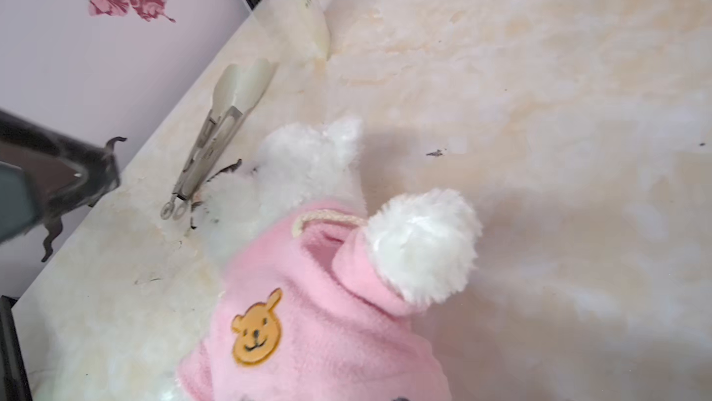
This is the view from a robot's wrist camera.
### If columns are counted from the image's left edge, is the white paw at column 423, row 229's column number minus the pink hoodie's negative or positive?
Positive

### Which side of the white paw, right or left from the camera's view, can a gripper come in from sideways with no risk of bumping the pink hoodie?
Right

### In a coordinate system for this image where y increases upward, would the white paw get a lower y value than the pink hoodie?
No

